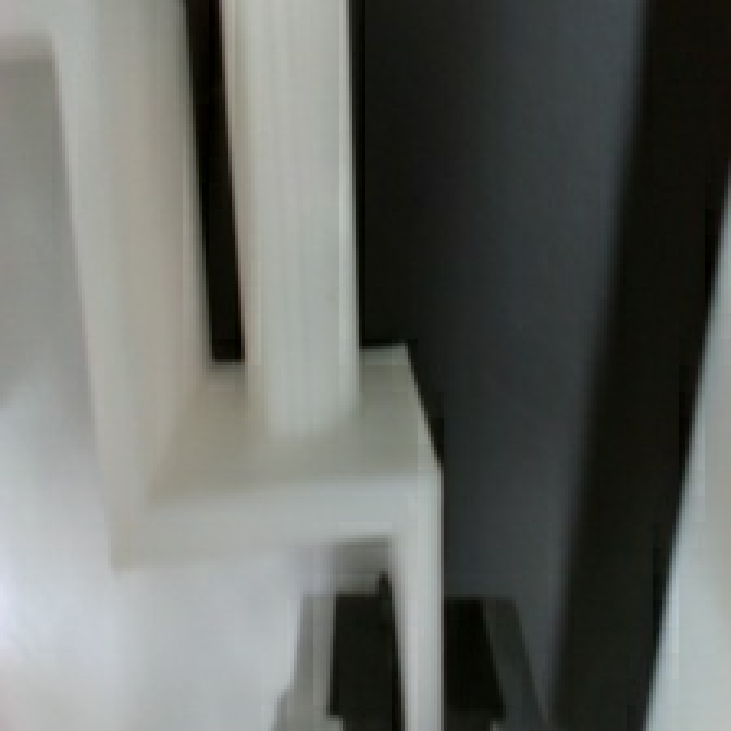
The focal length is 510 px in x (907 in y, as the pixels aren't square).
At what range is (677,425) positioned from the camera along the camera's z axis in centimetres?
9.6

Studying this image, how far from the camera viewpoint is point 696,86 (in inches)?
3.39

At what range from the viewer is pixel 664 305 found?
0.092 m

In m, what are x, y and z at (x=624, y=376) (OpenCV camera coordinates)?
(0.046, 0.002, 0.094)

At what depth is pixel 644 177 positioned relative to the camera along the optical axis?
88 mm

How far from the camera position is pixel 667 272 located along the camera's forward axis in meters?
0.091

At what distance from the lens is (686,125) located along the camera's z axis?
87 millimetres

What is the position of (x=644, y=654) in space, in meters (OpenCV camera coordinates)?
(0.055, 0.033, 0.103)

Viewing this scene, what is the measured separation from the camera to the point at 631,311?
0.302ft

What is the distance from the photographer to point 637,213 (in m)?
0.089

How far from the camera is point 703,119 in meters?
0.087

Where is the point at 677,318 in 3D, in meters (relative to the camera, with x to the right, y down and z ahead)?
(0.055, -0.004, 0.093)
